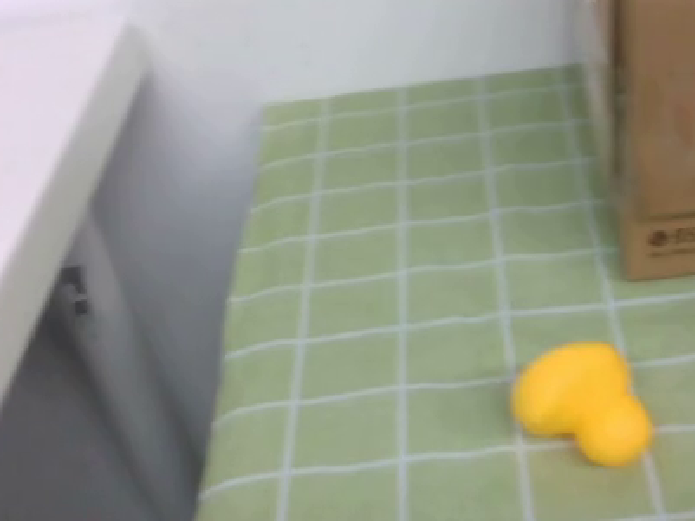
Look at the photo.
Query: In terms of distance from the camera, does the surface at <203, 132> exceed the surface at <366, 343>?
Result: yes
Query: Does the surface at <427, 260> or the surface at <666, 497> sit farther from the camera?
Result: the surface at <427, 260>
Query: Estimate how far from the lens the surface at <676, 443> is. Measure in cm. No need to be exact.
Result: 39 centimeters
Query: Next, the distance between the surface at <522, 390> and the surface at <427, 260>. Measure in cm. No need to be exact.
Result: 13 centimeters
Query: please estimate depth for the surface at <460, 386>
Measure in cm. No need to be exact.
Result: 44 centimeters
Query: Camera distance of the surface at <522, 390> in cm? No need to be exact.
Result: 40 centimeters
